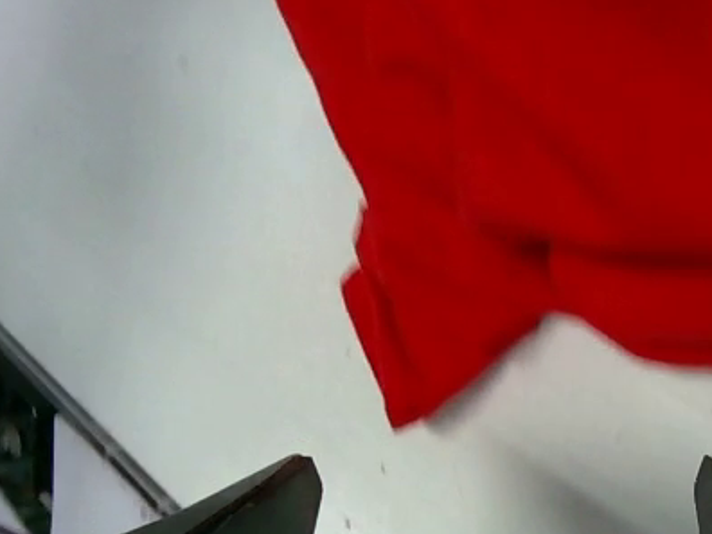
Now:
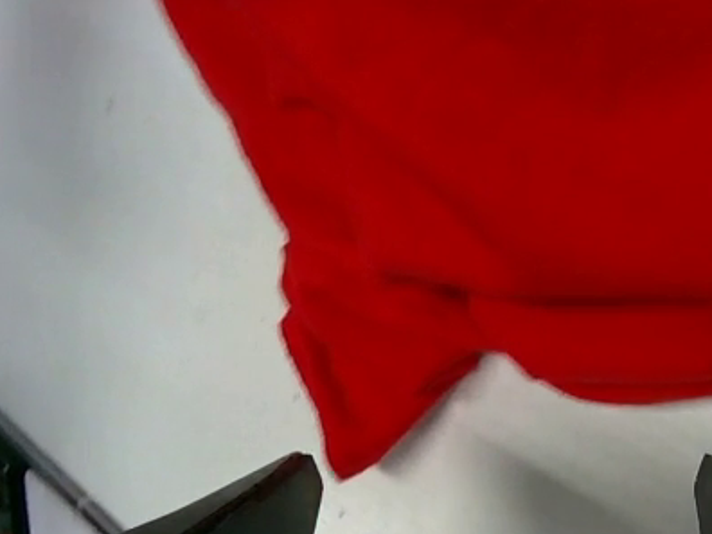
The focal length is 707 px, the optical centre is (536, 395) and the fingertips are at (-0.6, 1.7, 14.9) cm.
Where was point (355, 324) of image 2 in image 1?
[427, 280]
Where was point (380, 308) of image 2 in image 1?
[456, 265]
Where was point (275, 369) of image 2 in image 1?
[333, 326]
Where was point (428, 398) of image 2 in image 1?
[490, 353]
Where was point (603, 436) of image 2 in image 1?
[628, 421]
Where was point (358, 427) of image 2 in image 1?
[416, 378]
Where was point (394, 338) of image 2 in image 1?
[464, 295]
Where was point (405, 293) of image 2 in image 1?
[487, 249]
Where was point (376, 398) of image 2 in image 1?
[438, 352]
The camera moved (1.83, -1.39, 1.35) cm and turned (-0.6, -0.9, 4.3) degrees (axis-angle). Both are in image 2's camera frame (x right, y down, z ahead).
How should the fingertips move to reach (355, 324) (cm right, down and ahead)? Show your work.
In image 1: (427, 280)
Lens distortion: small
With the camera's turn undone = (427, 280) rotated by (0.6, 0.9, -4.3) degrees = (430, 281)
Shift in x = 430 − 355 = 75 px
Pixels from centre = 430 − 536 = -106 px
Depth = (focal length × move right − pixels from centre × move ahead) ÷ shift = (707 × 1.83 − (-106) × 1.35) ÷ 75 = (1293.81 − (-143.1)) ÷ 75 = 1436.91 ÷ 75 = 19.2 cm
Right of the camera = (x − centre x) × depth ÷ focal length = (355 − 536) × 19.2 ÷ 707 = -4.9 cm
Down from the camera = (y − centre y) × depth ÷ focal length = (324 − 395) × 19.2 ÷ 707 = -1.9 cm
Offset = (right, down, depth) − fingertips = (-4.9, -1.9, 19.2) − (-0.6, 1.7, 14.9) = (-4.3, -3.6, 4.3) cm
Is that point where the fingertips would close? no
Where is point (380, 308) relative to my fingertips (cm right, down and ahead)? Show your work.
In image 1: (456, 265)
Lens distortion: small
With the camera's turn undone = (456, 265) rotated by (0.6, 0.9, -4.3) degrees = (457, 264)
Shift in x = 457 − 380 = 77 px
Pixels from centre = 457 − 536 = -79 px
Depth = (focal length × move right − pixels from centre × move ahead) ÷ shift = (707 × 1.83 − (-79) × 1.35) ÷ 77 = (1293.81 − (-106.65)) ÷ 77 = 1400.46 ÷ 77 = 18.2 cm
Right of the camera = (x − centre x) × depth ÷ focal length = (380 − 536) × 18.2 ÷ 707 = -4.0 cm
Down from the camera = (y − centre y) × depth ÷ focal length = (308 − 395) × 18.2 ÷ 707 = -2.2 cm
Offset = (right, down, depth) − fingertips = (-4.0, -2.2, 18.2) − (-0.6, 1.7, 14.9) = (-3.4, -3.9, 3.3) cm
Is that point where the fingertips would close? no
